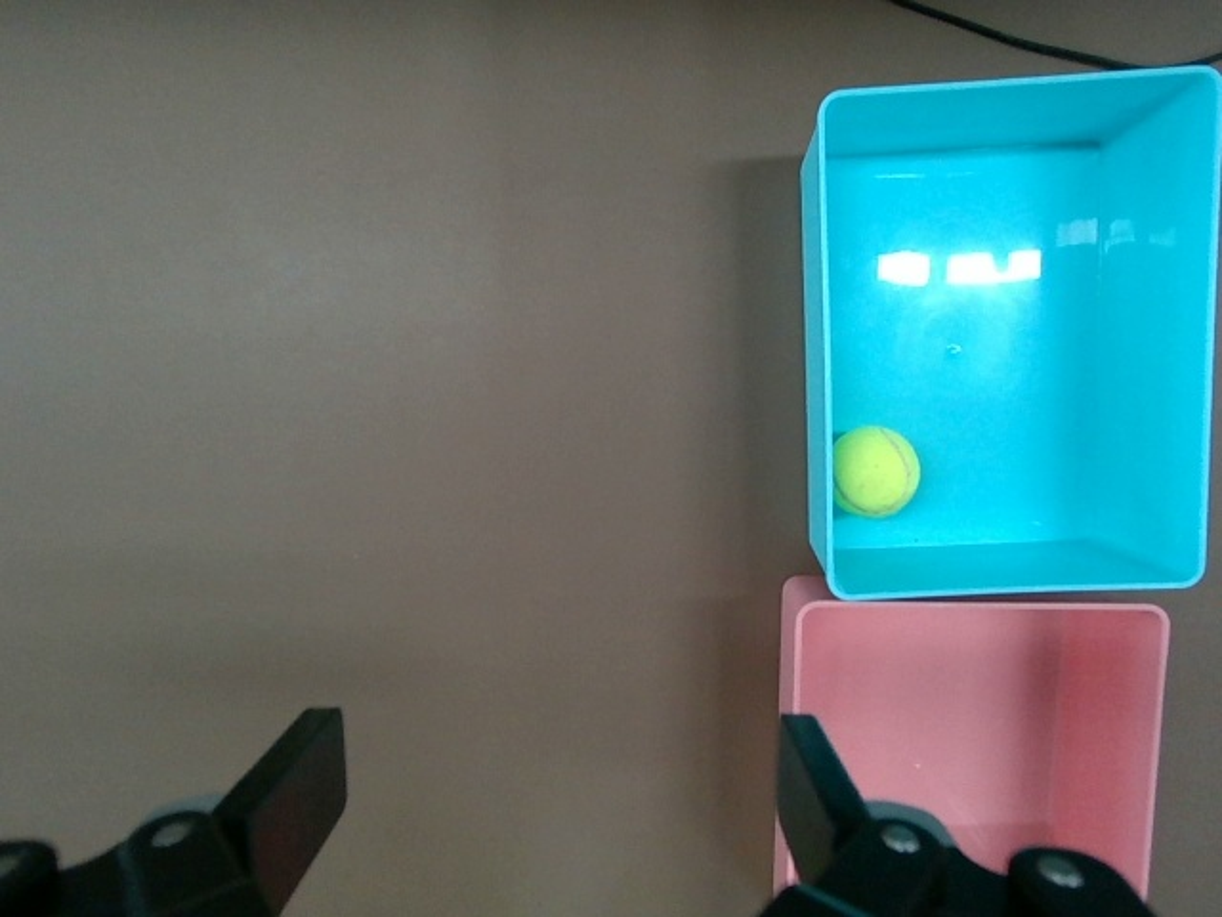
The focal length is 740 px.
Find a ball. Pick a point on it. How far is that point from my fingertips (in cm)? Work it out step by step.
Where the fingertips would meet: at (567, 730), depth ≈ 16.4 cm
Ball: at (879, 470), depth ≈ 52.1 cm
Ahead = object depth - fingertip depth = 52.1 - 16.4 = 35.7 cm
Right of the fingertips ≈ 19.7 cm
Down from the fingertips ≈ -5.3 cm
Straight-line distance = sqrt(ahead^2 + right^2 + down^2) = sqrt(35.7^2 + 19.7^2 + (-5.3)^2) = 41.1 cm
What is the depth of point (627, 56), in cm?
54.7
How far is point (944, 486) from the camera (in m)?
0.569
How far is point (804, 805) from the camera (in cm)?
12.6
